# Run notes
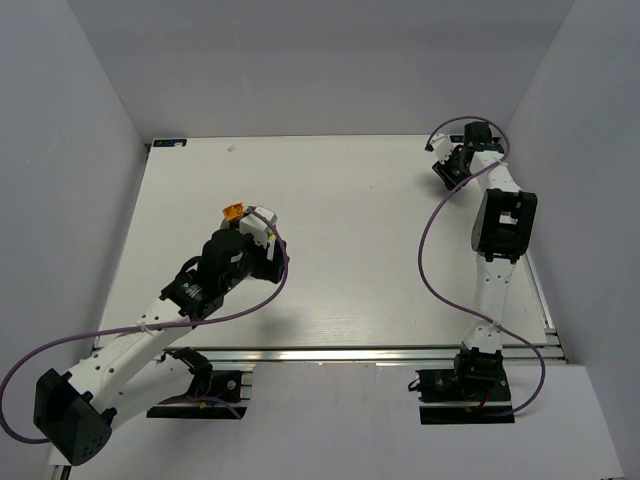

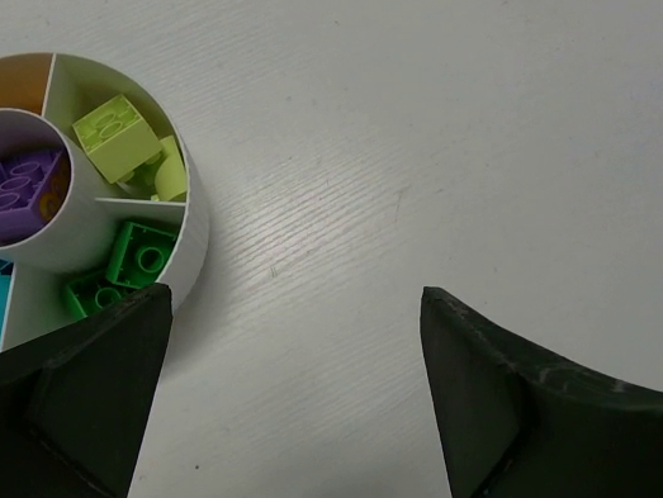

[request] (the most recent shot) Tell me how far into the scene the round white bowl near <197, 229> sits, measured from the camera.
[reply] Depth: 255 mm.
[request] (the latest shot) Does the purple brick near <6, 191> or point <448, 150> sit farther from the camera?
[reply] Point <448, 150> is farther.
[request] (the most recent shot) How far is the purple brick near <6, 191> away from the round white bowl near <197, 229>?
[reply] Just about 87 mm.
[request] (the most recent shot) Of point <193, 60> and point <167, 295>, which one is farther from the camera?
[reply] My answer is point <193, 60>.
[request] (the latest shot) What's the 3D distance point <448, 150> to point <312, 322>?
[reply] It comes to 149 mm.
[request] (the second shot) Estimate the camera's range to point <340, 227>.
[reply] It's roughly 326 mm from the lens.
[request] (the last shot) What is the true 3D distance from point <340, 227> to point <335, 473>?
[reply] ~150 mm
